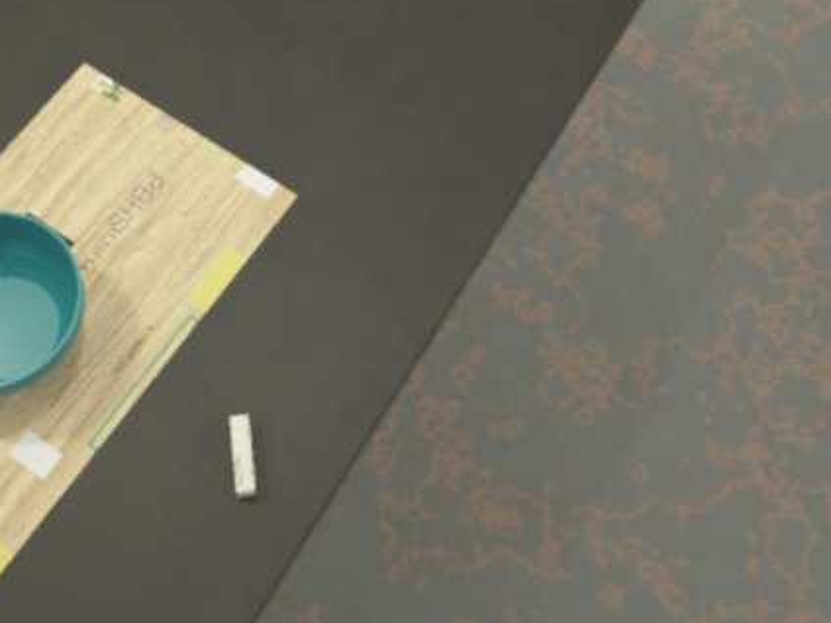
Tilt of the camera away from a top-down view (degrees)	22 deg
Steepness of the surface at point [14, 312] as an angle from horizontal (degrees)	0 deg
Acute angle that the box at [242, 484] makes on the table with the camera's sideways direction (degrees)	82 deg
